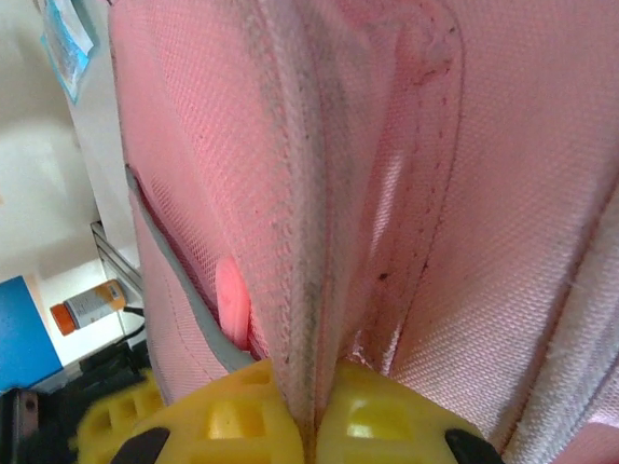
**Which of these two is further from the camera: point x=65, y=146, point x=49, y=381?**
point x=49, y=381

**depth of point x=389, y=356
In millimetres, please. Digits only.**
104

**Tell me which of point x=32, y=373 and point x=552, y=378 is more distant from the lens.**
point x=32, y=373

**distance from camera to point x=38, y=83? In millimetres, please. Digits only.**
593

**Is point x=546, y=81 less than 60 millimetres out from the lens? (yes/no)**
No.

